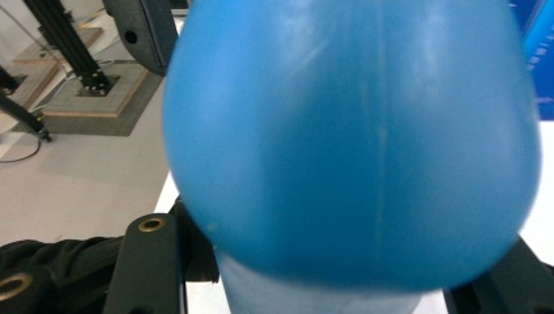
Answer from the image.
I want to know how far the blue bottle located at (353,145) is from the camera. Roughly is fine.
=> around 5 centimetres
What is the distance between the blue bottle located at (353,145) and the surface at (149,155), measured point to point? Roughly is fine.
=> around 127 centimetres
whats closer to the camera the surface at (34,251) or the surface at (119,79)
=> the surface at (34,251)
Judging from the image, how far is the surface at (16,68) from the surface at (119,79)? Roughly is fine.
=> around 80 centimetres
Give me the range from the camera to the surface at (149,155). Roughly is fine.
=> around 120 centimetres
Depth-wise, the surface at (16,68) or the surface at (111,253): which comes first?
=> the surface at (111,253)
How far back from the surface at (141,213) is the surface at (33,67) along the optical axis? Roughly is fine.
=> around 73 centimetres
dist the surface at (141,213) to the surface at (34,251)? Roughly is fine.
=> around 69 centimetres
